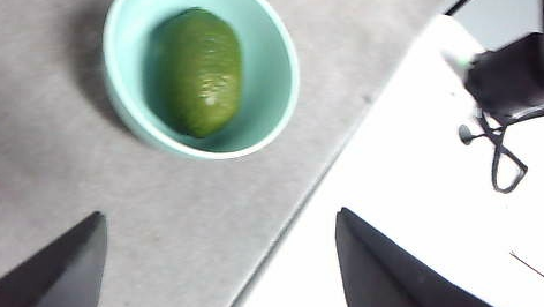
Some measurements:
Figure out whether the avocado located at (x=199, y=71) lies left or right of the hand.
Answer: Left.
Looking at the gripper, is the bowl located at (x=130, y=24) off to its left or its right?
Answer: Left.
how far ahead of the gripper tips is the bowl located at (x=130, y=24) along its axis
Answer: 22.6cm.
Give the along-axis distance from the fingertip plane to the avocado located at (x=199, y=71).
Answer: 19.1cm.
